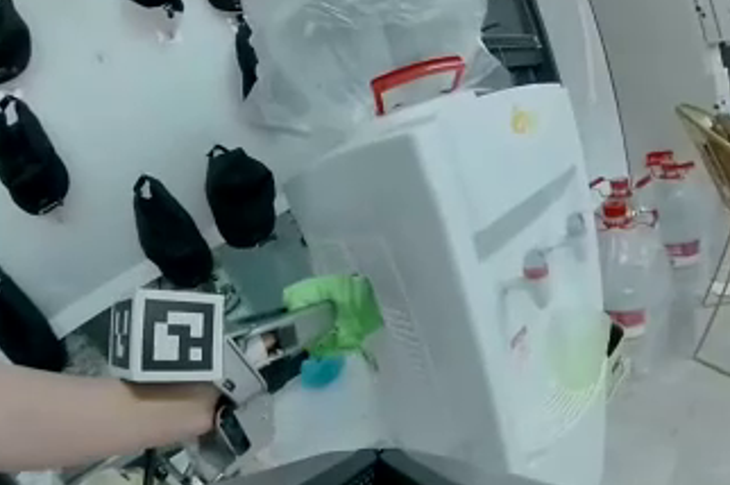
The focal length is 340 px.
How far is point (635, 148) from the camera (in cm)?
128.9
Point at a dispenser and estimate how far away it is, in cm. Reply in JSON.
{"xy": [474, 270], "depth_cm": 27.7}
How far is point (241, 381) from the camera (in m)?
0.247
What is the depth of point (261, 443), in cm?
27.5
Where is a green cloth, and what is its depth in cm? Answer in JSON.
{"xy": [345, 311], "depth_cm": 35.2}
